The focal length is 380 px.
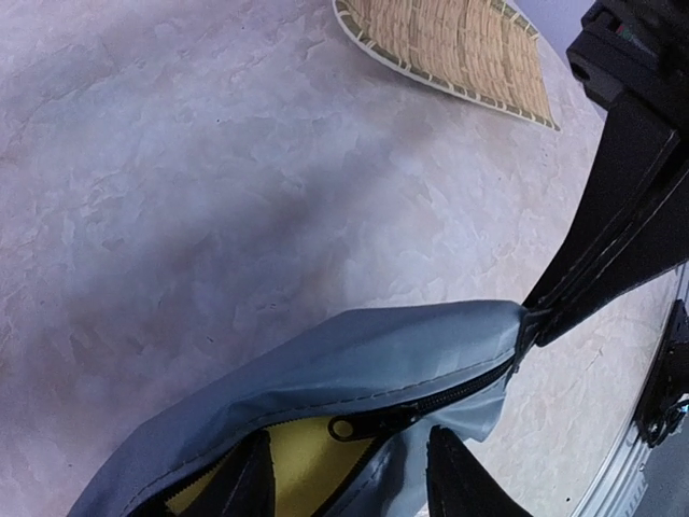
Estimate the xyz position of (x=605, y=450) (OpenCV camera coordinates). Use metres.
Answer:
(0.251, 0.184, 0.274)

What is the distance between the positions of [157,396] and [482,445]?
0.668ft

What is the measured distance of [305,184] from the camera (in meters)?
0.21

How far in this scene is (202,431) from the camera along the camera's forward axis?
81 millimetres

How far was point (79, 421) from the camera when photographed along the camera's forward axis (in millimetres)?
146

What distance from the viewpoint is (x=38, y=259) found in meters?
0.15

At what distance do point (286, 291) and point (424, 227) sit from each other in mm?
98

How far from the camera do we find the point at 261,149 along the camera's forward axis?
0.684ft

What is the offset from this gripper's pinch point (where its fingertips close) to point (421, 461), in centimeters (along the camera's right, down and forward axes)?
(2.1, 0.8, 0.5)

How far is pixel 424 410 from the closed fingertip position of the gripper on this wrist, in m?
0.02

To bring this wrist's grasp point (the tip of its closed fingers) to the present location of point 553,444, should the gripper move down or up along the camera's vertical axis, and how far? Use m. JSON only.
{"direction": "down", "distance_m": 0.098}

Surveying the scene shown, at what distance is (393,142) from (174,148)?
0.451 ft

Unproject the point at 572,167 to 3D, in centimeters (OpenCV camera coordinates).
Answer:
(22.2, -9.0, 32.1)

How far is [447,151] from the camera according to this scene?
26.0 cm

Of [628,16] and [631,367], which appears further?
[631,367]

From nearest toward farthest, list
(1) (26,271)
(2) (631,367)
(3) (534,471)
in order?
(1) (26,271) → (3) (534,471) → (2) (631,367)

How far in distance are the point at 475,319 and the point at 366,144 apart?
16.0cm

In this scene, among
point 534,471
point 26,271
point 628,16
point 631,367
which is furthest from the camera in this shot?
point 631,367

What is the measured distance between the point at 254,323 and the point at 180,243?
0.185ft

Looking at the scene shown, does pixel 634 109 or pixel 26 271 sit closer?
pixel 634 109

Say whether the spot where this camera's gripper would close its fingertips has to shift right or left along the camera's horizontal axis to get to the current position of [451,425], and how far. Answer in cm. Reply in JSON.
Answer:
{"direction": "right", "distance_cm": 3.1}

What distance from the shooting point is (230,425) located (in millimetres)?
82

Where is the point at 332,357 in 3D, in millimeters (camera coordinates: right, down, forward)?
(-3, 25, 94)

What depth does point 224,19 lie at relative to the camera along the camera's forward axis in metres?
0.22

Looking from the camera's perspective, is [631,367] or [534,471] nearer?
[534,471]

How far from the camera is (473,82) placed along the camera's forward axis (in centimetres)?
26.5

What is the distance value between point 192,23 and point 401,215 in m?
0.19
